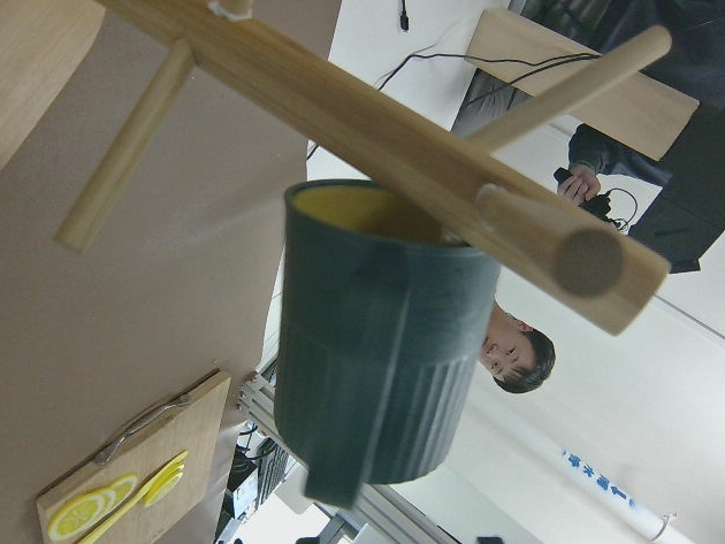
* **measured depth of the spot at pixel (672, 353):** 237.0 centimetres
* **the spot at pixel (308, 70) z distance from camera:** 16.2 centimetres
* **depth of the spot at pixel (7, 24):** 24.2 centimetres
